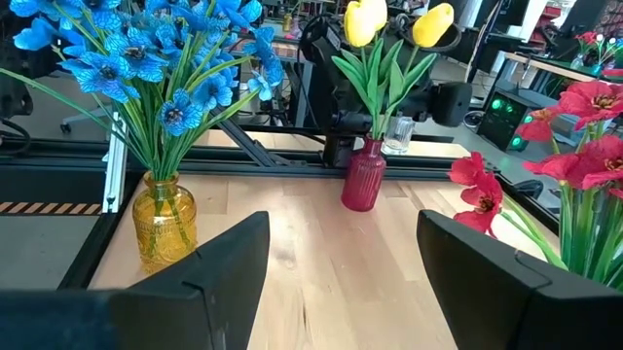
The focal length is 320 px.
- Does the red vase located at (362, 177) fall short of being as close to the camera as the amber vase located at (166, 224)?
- Yes
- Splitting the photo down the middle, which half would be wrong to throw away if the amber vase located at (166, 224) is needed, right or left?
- Left
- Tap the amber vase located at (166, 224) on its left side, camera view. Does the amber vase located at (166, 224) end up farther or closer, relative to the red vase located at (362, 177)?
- Closer
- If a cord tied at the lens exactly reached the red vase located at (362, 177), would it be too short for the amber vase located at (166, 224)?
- No
